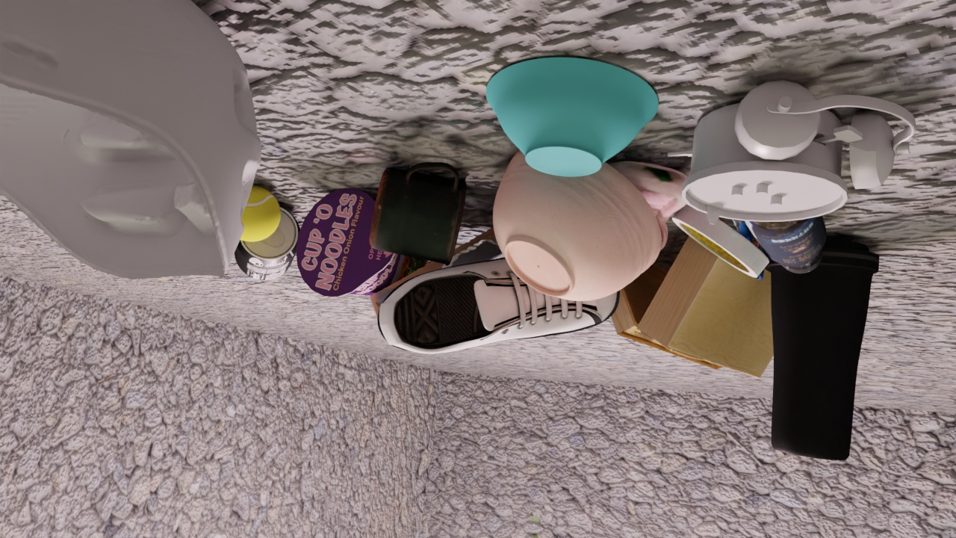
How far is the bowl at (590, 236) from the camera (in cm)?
58.4
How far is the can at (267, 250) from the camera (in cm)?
90.6
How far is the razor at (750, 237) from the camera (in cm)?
67.3
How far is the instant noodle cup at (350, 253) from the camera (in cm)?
79.6
